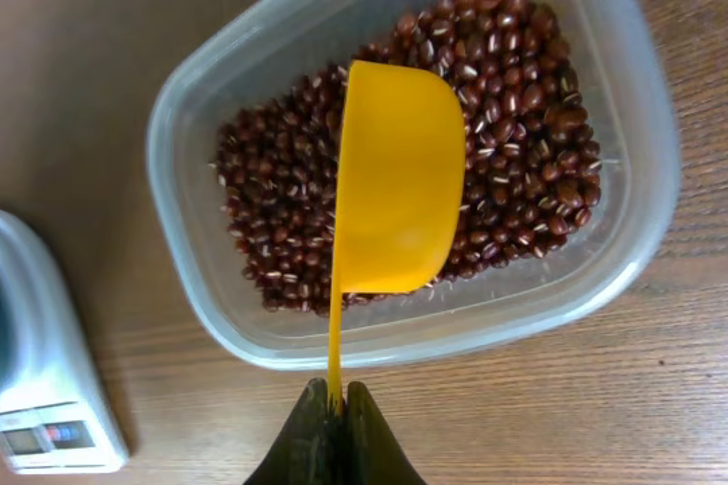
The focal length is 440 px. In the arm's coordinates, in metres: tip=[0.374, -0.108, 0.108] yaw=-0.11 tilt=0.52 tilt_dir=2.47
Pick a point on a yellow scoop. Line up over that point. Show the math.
Yellow scoop: at (402, 136)
Going straight down, the gripper lands at: (405, 334)
Offset right in the picture ≈ 0.004 m
Offset up in the picture ≈ 0.058 m
Picture right, in the arm's axes = (cos(yaw), sin(yaw)) = (cos(-0.11), sin(-0.11)) = (0.994, -0.110)
Picture up, in the arm's axes = (-sin(yaw), cos(yaw)) = (0.110, 0.994)
Move = offset right × picture right + offset up × picture up = 0.004 × (0.994, -0.110) + 0.058 × (0.110, 0.994) = (0.010, 0.057) m
Target = tip + move = (0.374, -0.108) + (0.010, 0.057) = (0.384, -0.051) m
Distance to move = √(0.010² + 0.057²) = 0.058 m
Lined up before the move (within 0.02 m)? 0.058 ≥ 0.02, so no
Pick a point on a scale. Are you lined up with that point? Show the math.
Scale: at (47, 419)
Going straight down, the gripper lands at: (405, 334)
Offset right in the picture ≈ -0.304 m
Offset up in the picture ≈ -0.144 m
Picture right, in the arm's axes = (cos(yaw), sin(yaw)) = (cos(-0.11), sin(-0.11)) = (0.994, -0.110)
Picture up, in the arm's axes = (-sin(yaw), cos(yaw)) = (0.110, 0.994)
Move = offset right × picture right + offset up × picture up = -0.304 × (0.994, -0.110) + (-0.144) × (0.110, 0.994) = (-0.318, -0.110) m
Target = tip + move = (0.374, -0.108) + (-0.318, -0.110) = (0.056, -0.218) m
Distance to move = √((-0.318)² + (-0.110)²) = 0.336 m
Lined up (within 0.02 m)? 0.336 ≥ 0.02, so no
